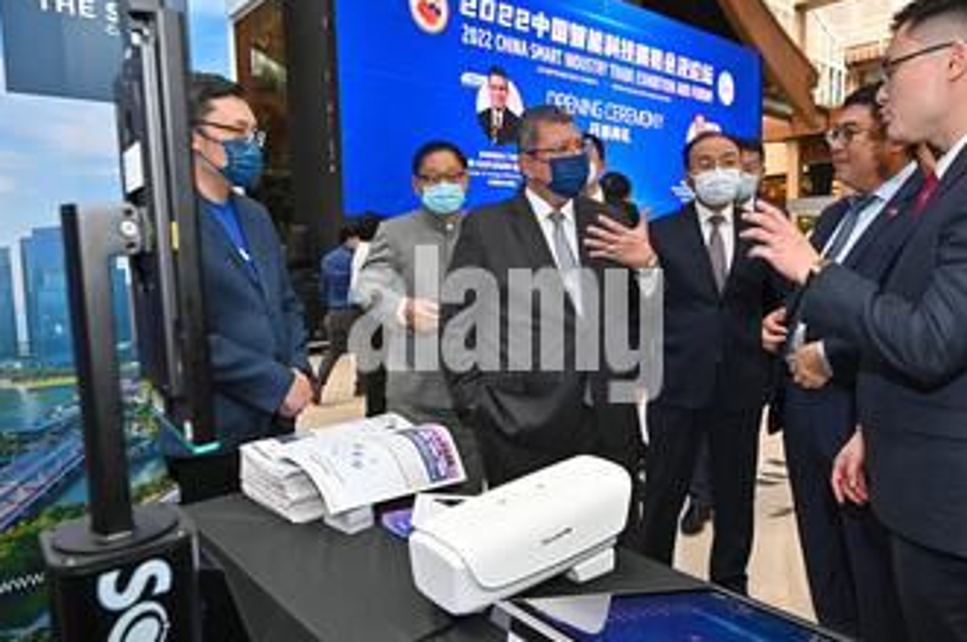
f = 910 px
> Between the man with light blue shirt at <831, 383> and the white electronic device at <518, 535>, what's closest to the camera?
the white electronic device
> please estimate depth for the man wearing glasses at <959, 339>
roughly 1.40 metres
